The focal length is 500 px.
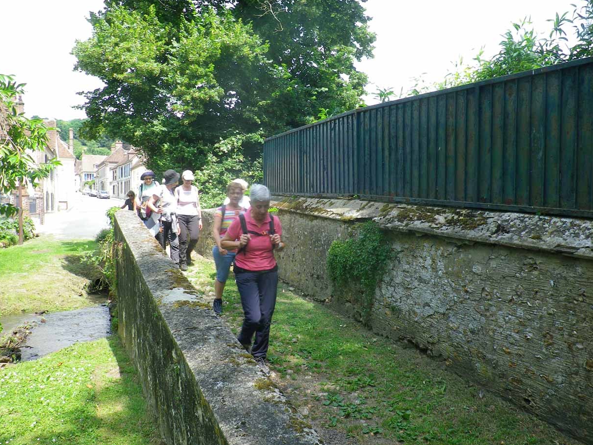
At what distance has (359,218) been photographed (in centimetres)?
632

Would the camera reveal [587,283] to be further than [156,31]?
No

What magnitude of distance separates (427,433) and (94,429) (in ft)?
8.40

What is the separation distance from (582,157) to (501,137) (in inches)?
34.2

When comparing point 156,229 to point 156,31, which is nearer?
point 156,229

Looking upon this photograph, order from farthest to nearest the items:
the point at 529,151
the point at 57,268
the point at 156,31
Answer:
the point at 156,31, the point at 57,268, the point at 529,151

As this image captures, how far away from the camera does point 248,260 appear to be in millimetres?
4679

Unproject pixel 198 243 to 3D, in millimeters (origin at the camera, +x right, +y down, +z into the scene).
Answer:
(-2498, 547, 12624)

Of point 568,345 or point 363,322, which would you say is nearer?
point 568,345

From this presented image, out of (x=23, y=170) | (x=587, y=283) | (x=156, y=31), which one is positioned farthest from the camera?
(x=156, y=31)

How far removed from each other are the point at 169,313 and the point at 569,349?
9.30 feet

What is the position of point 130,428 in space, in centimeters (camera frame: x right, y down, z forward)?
(-129, 159, 384)

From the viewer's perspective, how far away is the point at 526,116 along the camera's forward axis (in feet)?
13.8

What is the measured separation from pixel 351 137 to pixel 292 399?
4182 millimetres

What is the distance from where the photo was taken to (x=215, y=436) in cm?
212

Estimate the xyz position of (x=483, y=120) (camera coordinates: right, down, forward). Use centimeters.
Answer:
(177, -96, 471)

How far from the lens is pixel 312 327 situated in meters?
6.24

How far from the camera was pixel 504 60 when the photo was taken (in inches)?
282

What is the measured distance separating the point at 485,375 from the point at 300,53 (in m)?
15.7

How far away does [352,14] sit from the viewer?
18.5 meters

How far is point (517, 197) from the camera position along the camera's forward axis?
14.1ft

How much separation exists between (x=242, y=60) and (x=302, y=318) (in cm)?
1128

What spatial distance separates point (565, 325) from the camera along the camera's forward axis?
3.55 m
